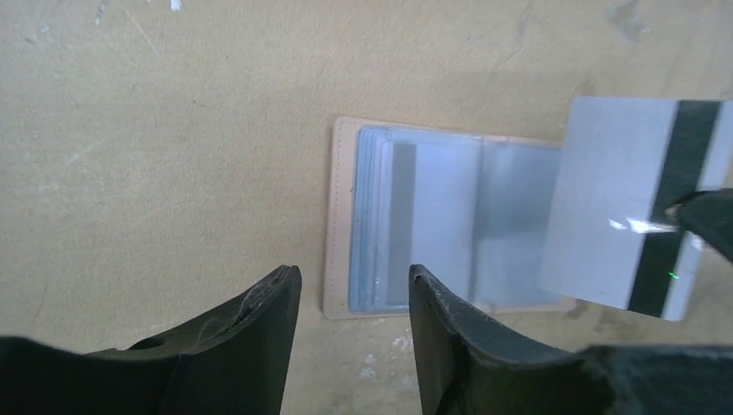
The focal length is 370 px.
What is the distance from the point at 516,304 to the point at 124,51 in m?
0.245

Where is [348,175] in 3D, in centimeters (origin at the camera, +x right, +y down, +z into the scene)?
(-1.2, -1.8, 19.5)

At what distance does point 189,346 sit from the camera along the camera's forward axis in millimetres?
69

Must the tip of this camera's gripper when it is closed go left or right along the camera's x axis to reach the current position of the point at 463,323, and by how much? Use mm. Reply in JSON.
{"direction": "right", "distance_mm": 29}

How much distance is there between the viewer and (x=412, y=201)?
0.656 feet

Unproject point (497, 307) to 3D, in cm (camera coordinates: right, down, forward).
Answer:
(7.5, 5.7, 22.1)

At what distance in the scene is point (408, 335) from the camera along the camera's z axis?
212 millimetres

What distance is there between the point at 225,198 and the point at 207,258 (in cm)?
3.1

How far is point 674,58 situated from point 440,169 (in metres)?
0.198

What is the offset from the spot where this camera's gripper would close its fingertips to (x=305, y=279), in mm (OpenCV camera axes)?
(-27, 11, 45)

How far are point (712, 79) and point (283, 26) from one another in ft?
0.984

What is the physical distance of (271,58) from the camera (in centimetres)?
18.3

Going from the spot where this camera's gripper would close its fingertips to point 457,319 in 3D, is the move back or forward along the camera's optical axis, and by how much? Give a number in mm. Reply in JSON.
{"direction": "back", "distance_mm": 60}

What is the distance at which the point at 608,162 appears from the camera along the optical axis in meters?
0.148

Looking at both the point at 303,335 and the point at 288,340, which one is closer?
the point at 288,340

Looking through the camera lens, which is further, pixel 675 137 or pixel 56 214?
pixel 56 214

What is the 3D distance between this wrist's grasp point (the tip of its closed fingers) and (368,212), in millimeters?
54

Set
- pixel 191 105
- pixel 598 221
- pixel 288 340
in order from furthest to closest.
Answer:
1. pixel 191 105
2. pixel 598 221
3. pixel 288 340

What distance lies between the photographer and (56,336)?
164 mm

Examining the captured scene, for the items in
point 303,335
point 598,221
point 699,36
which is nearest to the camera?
point 598,221

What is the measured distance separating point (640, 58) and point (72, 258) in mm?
347

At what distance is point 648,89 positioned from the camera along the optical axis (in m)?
0.249

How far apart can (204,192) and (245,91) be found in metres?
0.053

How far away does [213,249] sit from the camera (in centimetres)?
18.0

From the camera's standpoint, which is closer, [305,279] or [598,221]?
[598,221]

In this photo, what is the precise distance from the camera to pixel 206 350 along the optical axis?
6.6cm

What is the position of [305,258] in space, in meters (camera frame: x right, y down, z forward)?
(-0.035, 0.024, 0.193)
